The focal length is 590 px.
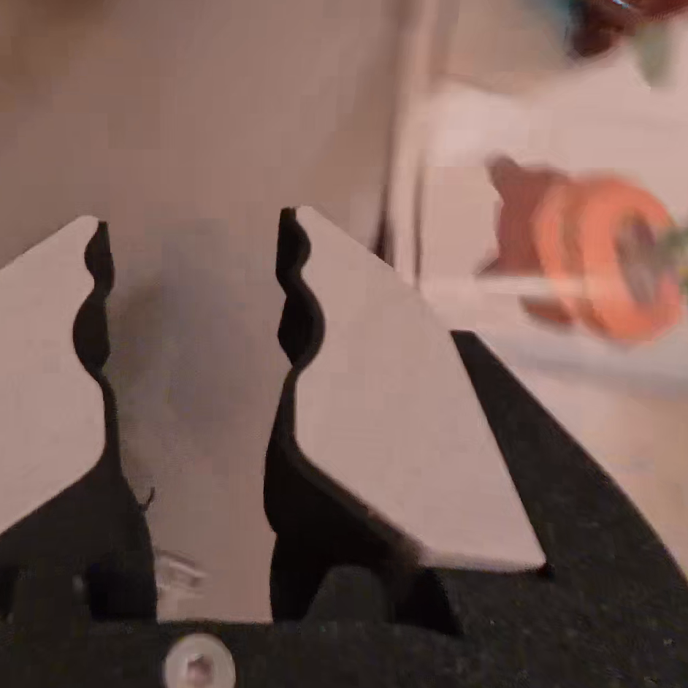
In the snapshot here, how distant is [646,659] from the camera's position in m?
0.066

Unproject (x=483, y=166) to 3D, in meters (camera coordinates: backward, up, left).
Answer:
(-0.205, 0.060, -0.044)

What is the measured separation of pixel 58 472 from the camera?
67 millimetres

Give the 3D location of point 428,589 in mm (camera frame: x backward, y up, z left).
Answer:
(-69, -25, -8)

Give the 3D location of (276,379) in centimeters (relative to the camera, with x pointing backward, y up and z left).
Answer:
(-18.7, -1.0, 2.2)

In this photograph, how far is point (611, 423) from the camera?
0.224 metres

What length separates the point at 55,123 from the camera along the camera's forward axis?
6.15 inches

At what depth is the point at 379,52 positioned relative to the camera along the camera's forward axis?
0.631 ft

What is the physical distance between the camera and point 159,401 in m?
0.174

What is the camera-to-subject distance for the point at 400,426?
82 mm

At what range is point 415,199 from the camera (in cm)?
19.7

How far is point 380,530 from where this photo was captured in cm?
7.0
